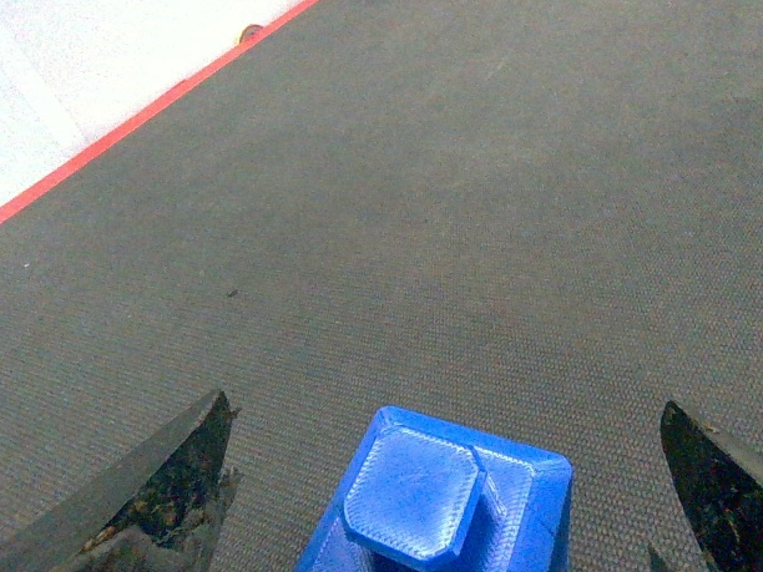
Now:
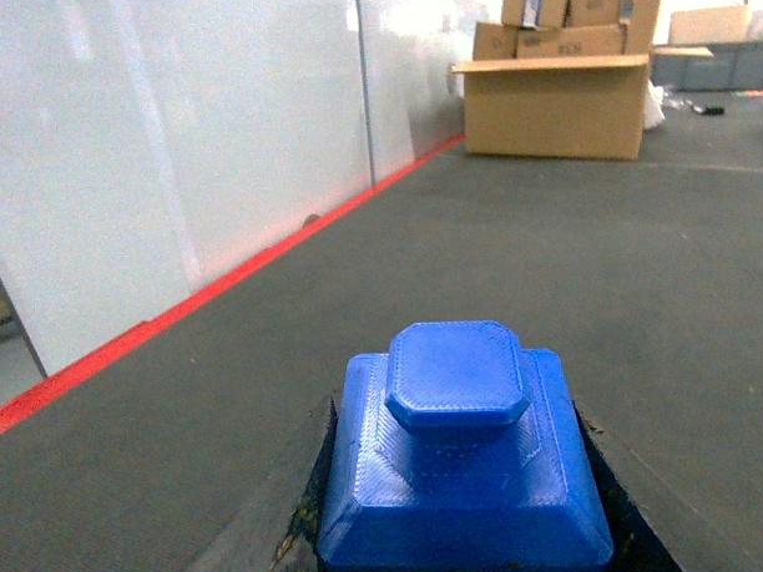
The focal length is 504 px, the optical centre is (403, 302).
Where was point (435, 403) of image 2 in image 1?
moved
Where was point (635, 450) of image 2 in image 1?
out of view
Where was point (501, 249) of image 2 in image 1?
[526, 19]
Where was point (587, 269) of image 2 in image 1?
[677, 21]
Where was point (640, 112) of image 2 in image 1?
out of view
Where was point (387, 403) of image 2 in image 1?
moved
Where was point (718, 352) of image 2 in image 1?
out of view
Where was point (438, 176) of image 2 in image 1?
out of view
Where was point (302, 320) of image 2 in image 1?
[206, 175]
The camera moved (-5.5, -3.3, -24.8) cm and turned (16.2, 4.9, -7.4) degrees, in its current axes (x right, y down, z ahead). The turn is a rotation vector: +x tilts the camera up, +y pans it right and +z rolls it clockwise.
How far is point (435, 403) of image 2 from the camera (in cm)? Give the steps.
In image 1: it moved, so can't triangulate
Depth by eye ≈ 6.9 cm
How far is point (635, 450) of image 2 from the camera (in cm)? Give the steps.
In image 1: out of view, so can't triangulate
Depth by eye ≈ 42.1 cm
